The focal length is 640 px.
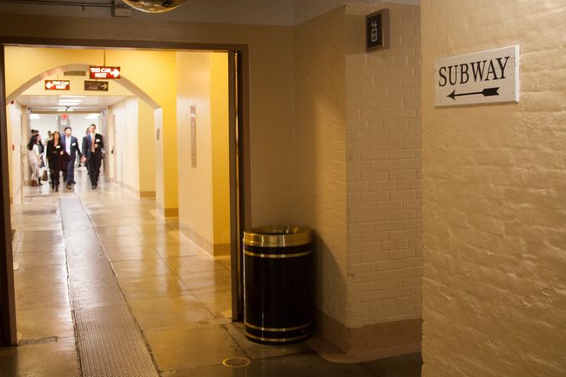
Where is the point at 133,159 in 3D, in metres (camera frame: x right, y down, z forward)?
(-4.04, -0.78, 17.31)

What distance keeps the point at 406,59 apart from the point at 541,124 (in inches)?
98.4

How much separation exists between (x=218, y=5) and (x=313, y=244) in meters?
2.21

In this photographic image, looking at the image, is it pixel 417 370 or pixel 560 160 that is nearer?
pixel 560 160

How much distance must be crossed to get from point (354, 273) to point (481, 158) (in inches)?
89.5

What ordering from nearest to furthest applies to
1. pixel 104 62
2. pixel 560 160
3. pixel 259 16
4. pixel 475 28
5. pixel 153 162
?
pixel 560 160, pixel 475 28, pixel 259 16, pixel 104 62, pixel 153 162

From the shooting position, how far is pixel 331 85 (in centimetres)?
497

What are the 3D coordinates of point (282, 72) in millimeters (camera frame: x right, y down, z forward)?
(-4, -1033, 5671)

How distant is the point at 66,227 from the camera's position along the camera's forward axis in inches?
450

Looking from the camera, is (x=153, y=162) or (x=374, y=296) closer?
(x=374, y=296)

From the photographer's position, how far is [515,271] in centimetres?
261

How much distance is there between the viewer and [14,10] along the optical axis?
4.98m

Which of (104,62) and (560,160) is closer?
(560,160)

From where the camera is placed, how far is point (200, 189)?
906cm

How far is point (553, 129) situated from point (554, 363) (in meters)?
0.89

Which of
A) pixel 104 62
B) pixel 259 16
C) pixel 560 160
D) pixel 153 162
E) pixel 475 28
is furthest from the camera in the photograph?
pixel 153 162

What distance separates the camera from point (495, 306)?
272 cm

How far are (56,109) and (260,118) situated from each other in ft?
80.3

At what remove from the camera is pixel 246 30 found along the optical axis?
5.56 m

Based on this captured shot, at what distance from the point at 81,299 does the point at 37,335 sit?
1.17m

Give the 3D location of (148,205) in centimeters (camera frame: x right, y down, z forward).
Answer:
(-308, 40, 1467)

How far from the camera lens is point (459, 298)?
9.70 feet

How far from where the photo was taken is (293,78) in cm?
569
